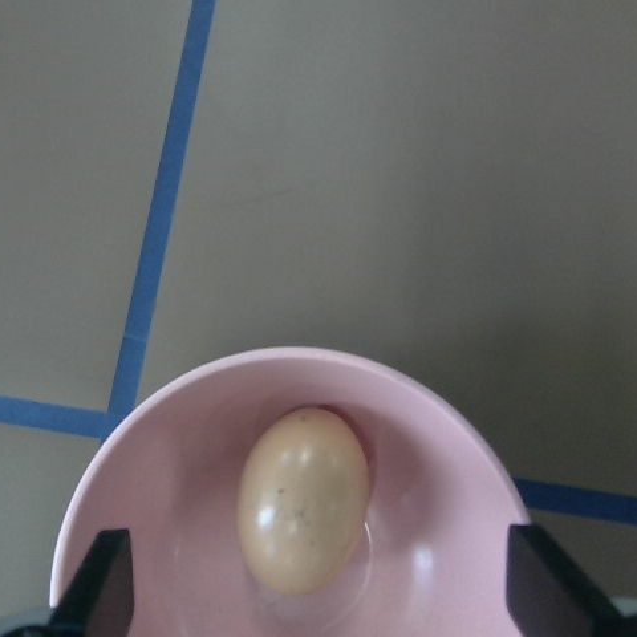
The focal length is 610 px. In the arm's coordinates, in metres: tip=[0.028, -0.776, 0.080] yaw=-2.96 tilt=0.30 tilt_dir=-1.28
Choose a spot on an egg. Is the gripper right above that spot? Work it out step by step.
Egg: at (303, 498)
Spot straight below the gripper: (310, 524)
Error right in the picture ≈ -0.002 m
Error up in the picture ≈ 0.008 m
Picture right, in the arm's axes = (cos(yaw), sin(yaw)) = (cos(-2.96), sin(-2.96)) = (-0.984, -0.181)
Picture up, in the arm's axes = (-sin(yaw), cos(yaw)) = (0.181, -0.984)
Move = error right × picture right + error up × picture up = -0.002 × (-0.984, -0.181) + 0.008 × (0.181, -0.984) = (0.003, -0.008) m
Goal = tip + move = (0.028, -0.776) + (0.003, -0.008) = (0.031, -0.784) m
Distance to move = √(0.003² + (-0.008)²) = 0.009 m
Lined up (within 0.02 m)? 0.009 < 0.02, so yes
